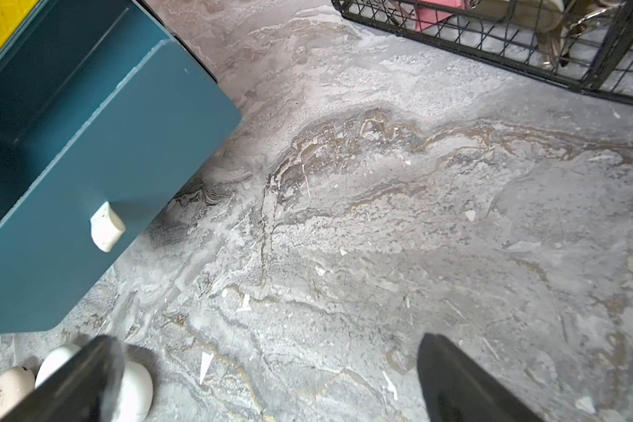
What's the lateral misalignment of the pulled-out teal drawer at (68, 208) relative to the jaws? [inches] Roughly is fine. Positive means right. -4
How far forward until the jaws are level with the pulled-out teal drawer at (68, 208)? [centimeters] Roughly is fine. 8
